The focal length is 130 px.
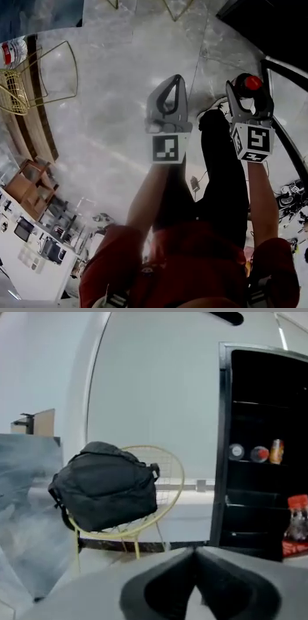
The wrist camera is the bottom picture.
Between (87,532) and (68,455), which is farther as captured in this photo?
(68,455)

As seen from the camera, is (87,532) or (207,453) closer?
(87,532)

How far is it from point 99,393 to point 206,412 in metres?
0.84

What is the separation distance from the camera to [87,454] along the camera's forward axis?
2.152 ft

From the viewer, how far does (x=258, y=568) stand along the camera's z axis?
45mm

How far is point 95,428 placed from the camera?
103.5 centimetres

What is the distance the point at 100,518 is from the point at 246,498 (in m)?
0.60

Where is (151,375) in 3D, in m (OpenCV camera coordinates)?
(-0.048, -0.685, 0.935)

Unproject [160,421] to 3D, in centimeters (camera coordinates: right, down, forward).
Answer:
(3.7, -32.4, 95.2)

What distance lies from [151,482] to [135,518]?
0.15m

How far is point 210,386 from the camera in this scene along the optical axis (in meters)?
0.88

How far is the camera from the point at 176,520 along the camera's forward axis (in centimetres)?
78.6

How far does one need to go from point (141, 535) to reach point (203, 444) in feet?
2.54

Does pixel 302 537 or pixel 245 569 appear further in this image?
pixel 302 537

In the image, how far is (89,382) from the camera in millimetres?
1008

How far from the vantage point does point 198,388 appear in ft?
2.93

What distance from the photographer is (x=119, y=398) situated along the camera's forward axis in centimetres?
98.6

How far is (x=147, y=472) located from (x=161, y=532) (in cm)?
50.8

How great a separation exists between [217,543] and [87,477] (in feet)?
1.52

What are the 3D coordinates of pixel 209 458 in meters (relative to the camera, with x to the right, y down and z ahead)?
(0.402, -0.065, 0.913)

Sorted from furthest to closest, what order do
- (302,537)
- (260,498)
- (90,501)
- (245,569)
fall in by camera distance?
(260,498) > (90,501) > (302,537) > (245,569)

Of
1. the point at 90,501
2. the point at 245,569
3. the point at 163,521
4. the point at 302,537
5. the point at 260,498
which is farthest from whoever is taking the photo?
the point at 163,521

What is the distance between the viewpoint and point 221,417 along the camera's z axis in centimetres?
32.5
